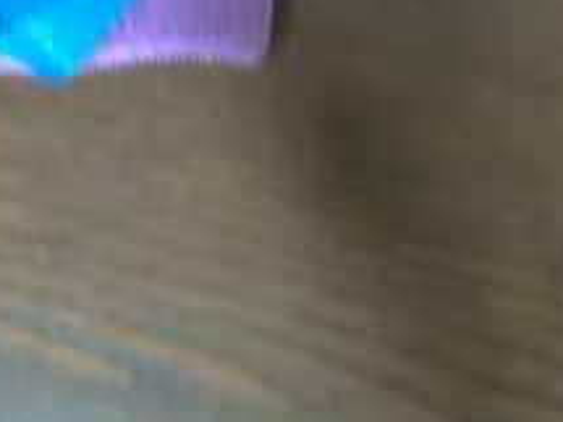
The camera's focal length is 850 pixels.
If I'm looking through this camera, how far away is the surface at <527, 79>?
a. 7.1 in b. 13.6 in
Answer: b
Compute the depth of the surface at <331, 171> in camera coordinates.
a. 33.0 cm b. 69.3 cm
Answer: a
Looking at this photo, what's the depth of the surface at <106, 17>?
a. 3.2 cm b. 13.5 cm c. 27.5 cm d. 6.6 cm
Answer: c
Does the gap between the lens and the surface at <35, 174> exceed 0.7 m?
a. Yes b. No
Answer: b
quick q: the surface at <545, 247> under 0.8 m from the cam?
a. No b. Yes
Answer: b
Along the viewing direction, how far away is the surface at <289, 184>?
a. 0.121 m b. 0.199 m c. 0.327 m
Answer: c
